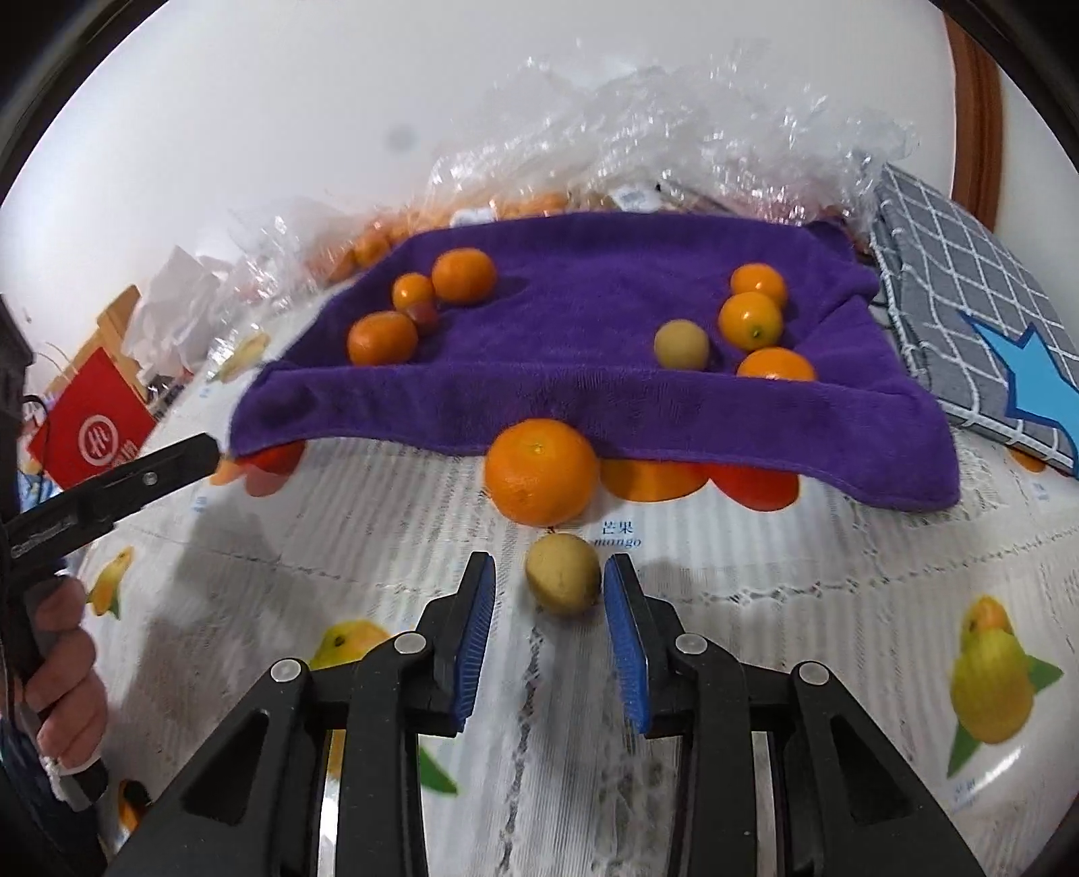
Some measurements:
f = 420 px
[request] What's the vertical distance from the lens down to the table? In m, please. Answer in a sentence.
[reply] It's 0.131 m up.
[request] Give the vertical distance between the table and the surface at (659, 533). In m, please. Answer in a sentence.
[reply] Its height is 0.000 m.
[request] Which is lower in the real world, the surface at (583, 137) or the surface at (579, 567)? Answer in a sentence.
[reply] It's the surface at (579, 567).
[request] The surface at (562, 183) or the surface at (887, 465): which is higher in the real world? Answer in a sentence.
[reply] It's the surface at (562, 183).
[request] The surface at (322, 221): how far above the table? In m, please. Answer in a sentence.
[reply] Its height is 0.078 m.
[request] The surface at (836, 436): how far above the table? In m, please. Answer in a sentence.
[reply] Its height is 0.025 m.
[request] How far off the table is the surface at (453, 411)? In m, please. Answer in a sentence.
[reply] It's 0.024 m up.
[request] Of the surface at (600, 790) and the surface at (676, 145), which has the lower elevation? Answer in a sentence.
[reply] It's the surface at (600, 790).
